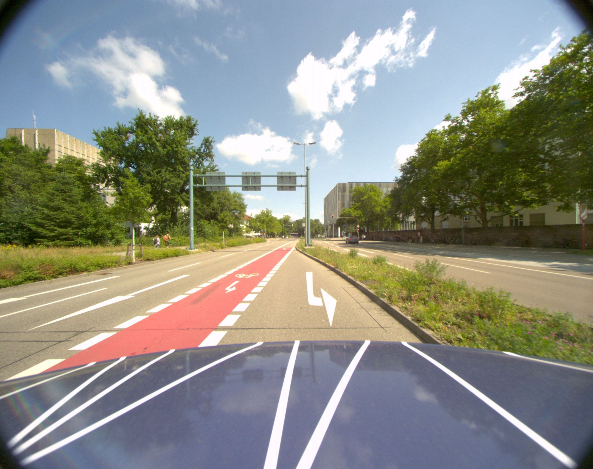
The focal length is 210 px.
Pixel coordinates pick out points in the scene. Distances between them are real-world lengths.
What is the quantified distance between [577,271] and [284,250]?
18611 mm

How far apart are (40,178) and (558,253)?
157ft

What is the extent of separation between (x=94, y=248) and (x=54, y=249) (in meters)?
3.23

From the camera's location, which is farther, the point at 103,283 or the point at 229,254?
the point at 229,254

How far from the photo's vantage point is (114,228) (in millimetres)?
20138

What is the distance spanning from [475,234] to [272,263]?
2798 centimetres

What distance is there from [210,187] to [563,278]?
22.2 m

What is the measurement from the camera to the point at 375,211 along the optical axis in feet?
182

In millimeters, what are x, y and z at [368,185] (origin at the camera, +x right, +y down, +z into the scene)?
(19998, -14512, 58789)

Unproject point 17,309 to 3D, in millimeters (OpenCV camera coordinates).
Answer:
(-7043, 1827, 5227)

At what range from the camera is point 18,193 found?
22617mm

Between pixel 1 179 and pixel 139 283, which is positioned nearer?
pixel 139 283

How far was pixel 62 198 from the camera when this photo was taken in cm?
1815

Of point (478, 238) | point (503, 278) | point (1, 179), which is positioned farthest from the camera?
point (478, 238)

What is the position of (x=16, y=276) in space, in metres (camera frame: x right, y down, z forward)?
(-9.47, 1.31, 7.02)

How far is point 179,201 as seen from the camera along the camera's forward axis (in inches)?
1072

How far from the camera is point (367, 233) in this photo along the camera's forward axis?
55191 millimetres

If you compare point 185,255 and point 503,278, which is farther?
point 185,255

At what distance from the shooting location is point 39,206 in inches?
758

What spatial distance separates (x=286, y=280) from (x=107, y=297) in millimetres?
5424

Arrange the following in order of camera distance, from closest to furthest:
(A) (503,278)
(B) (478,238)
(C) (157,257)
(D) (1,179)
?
(A) (503,278), (C) (157,257), (D) (1,179), (B) (478,238)

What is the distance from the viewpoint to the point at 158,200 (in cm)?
2771

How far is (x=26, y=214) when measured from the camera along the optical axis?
1827 cm
